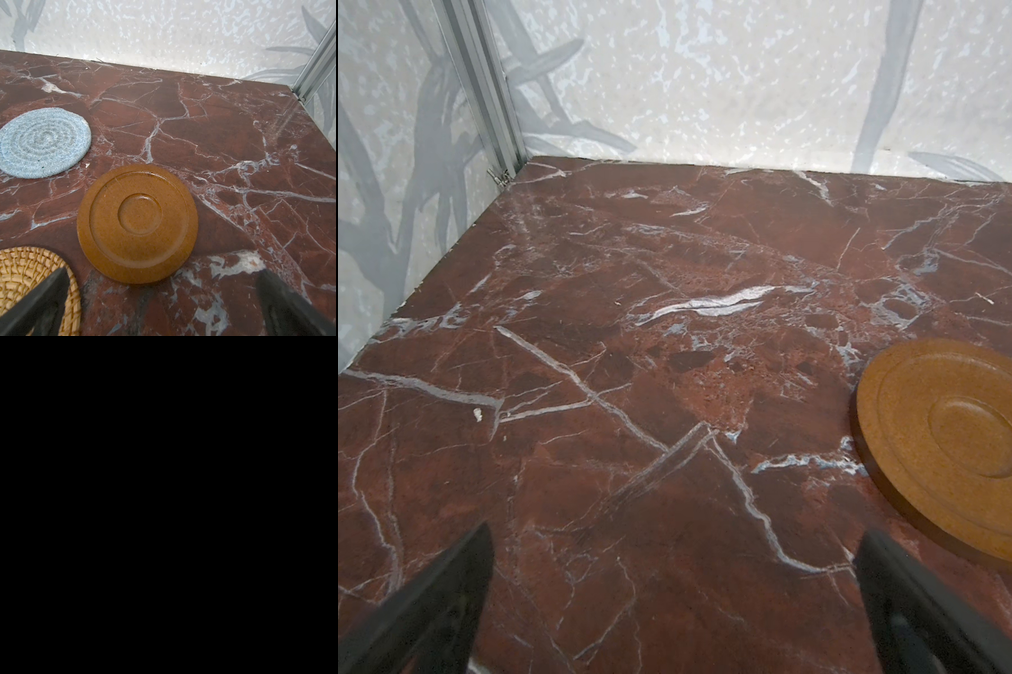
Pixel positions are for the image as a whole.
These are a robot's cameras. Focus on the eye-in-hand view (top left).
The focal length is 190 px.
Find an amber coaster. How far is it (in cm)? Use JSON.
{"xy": [138, 223], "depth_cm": 17.1}
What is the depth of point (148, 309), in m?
0.14
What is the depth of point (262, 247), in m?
0.18
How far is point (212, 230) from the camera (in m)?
0.18
